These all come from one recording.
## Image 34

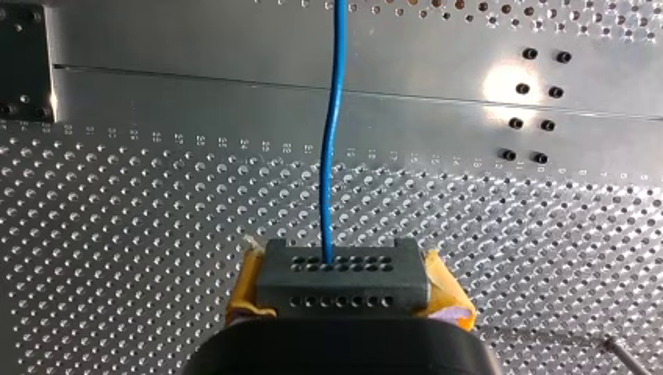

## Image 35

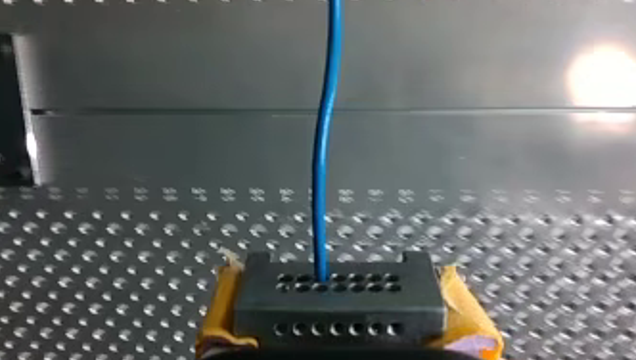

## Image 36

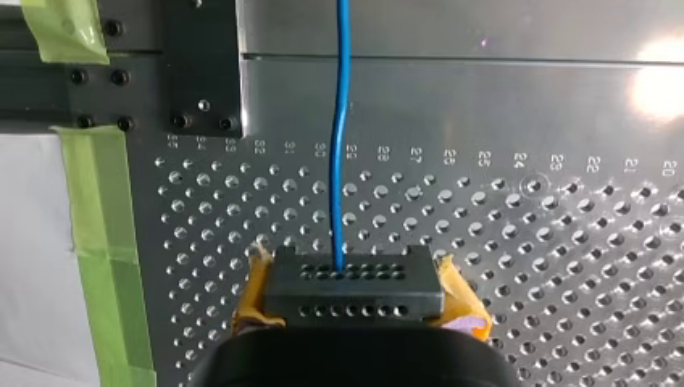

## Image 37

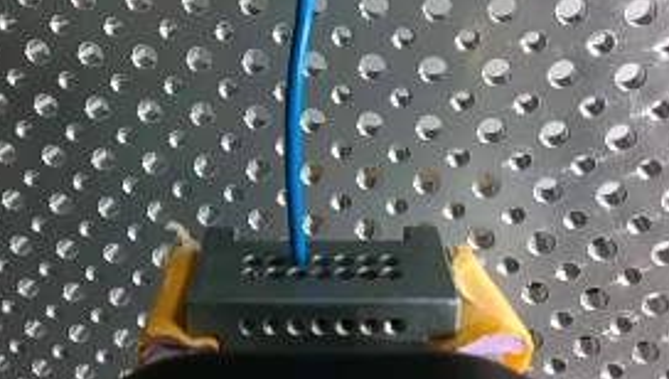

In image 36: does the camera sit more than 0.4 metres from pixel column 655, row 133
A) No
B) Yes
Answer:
A
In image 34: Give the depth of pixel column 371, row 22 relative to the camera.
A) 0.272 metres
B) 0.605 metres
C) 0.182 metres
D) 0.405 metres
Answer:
D
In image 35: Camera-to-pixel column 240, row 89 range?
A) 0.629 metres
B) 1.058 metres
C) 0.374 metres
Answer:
C
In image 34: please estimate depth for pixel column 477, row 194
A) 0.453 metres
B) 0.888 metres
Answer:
A
